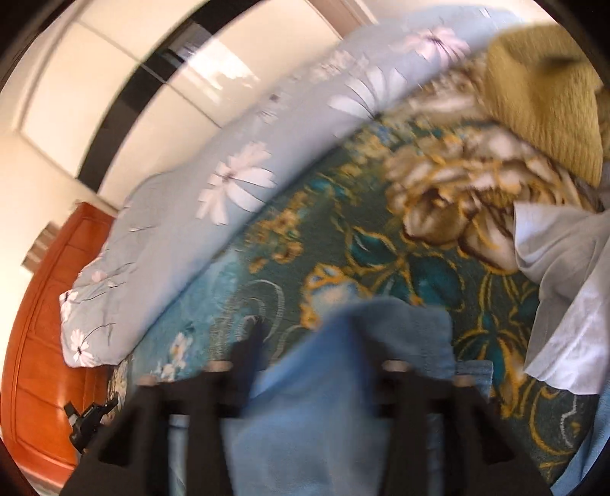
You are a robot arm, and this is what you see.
camera to the point at column 378, row 103 distance pls
a. 0.158 m
b. 0.251 m
c. 0.399 m
d. 0.634 m
b
Please report the distance between the lens and the point at column 402, row 340.
a. 0.180 m
b. 0.360 m
c. 0.255 m
d. 0.127 m
d
distance from the point at column 429, row 261 to the point at column 378, row 103?
a. 0.233 m
b. 0.358 m
c. 0.550 m
d. 0.845 m
a
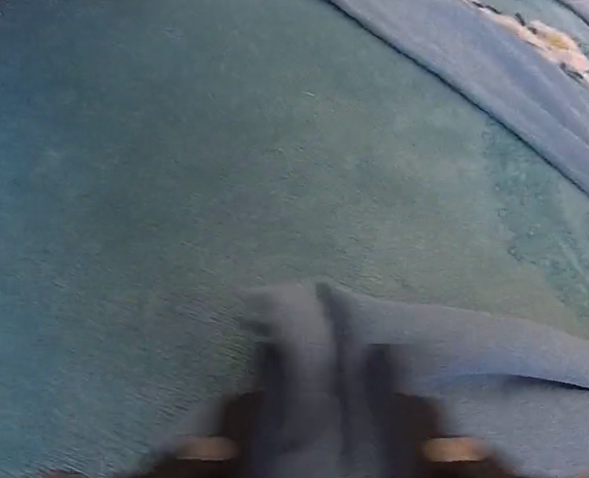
camera to the point at column 99, row 39 distance pls
a. 0.172 m
b. 0.117 m
a
Please report the distance between the lens and the point at column 254, row 420.
a. 0.063 m
b. 0.186 m
c. 0.091 m
d. 0.130 m
c
distance from the point at column 254, row 420 to the point at column 170, row 19?
a. 0.083 m
b. 0.174 m
b
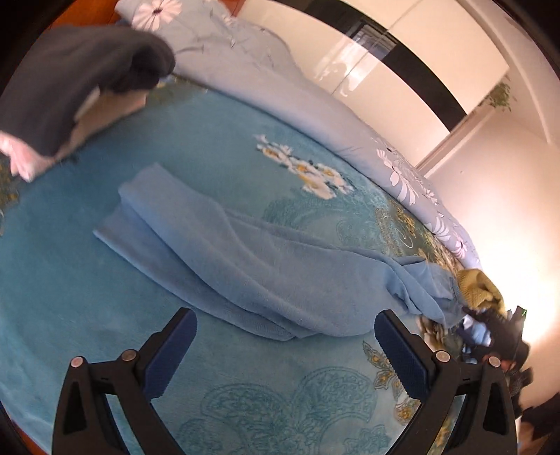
camera to the point at column 405, row 366 distance pls
a. 0.018 m
b. 0.069 m
c. 0.035 m
d. 0.134 m
b
Please report the distance between the lens and the point at column 221, row 205.
a. 0.073 m
b. 0.155 m
c. 0.107 m
d. 0.225 m
d
distance from the point at column 182, row 257 to the point at column 405, row 366?
a. 0.049 m
b. 0.172 m
c. 0.092 m
b
